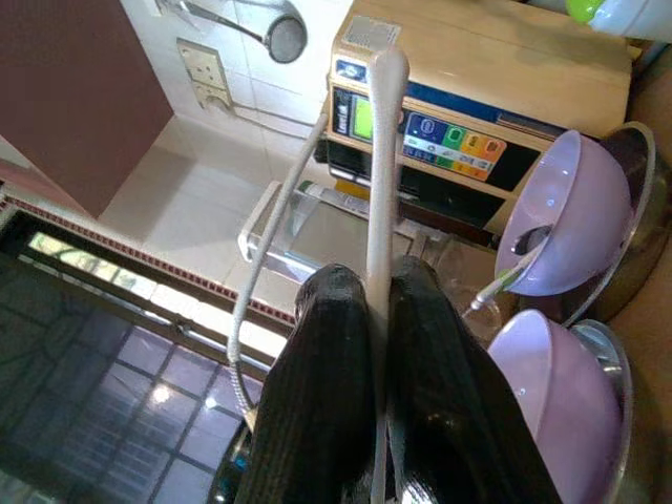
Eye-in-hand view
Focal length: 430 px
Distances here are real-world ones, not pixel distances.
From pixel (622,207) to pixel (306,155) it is 324 millimeters.
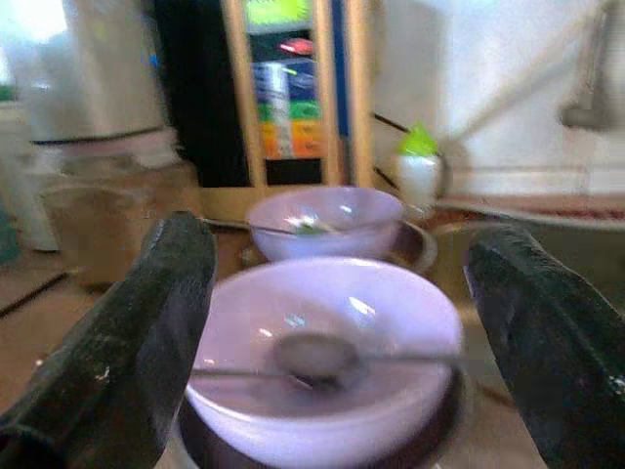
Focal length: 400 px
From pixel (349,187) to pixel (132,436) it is 374 millimeters.
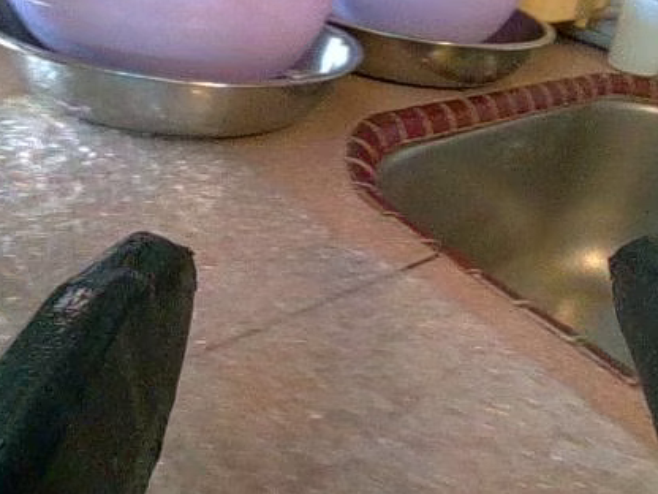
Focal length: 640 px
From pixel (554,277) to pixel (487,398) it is 319 millimeters.
